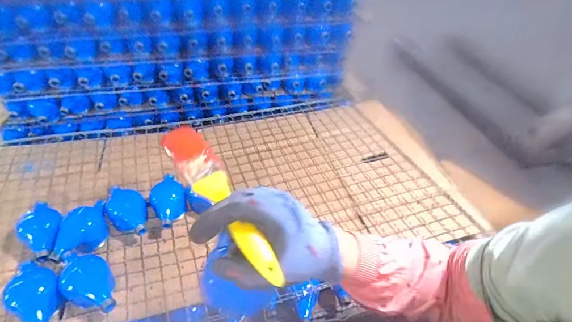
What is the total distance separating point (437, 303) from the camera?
0.35 m

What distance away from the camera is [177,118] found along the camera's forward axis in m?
1.10

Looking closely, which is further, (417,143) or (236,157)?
(417,143)

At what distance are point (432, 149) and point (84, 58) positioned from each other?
3.945 ft

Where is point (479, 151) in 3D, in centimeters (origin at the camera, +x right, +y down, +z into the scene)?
(72.1, -3.7, 119.2)

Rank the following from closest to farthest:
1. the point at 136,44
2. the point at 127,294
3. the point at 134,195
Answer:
1. the point at 127,294
2. the point at 134,195
3. the point at 136,44

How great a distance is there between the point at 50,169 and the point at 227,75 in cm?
57.9

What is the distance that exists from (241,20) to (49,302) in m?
0.82

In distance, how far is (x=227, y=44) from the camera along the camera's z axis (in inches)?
39.42

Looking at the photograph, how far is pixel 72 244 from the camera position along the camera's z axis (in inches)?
25.95

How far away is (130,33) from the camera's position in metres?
0.93

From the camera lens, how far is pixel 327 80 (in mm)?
1138

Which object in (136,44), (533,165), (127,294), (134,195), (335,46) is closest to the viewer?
(127,294)

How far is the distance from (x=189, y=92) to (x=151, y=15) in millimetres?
246

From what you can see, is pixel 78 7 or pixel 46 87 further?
pixel 46 87

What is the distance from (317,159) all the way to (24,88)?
2.902 ft

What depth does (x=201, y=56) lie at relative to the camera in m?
1.02

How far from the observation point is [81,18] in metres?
0.87

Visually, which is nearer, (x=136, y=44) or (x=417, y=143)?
(x=136, y=44)

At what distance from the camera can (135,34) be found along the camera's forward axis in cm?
93.7

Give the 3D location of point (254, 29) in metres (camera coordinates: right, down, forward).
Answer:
(-0.095, -0.398, 0.968)

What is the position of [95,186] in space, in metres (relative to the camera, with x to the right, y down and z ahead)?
(-0.508, 0.069, 0.851)

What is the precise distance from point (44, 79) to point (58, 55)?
0.09 meters
